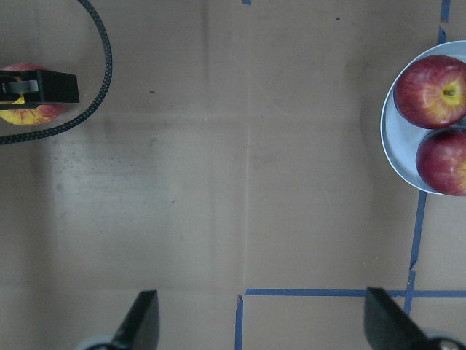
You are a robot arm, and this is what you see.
Relative to the gripper, the apple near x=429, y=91 is on the right.
From the camera's view, the plate near x=402, y=138 is located, with respect to the hand, on the right.
Gripper direction (vertical, image) to get closer to the plate near x=402, y=138: up.
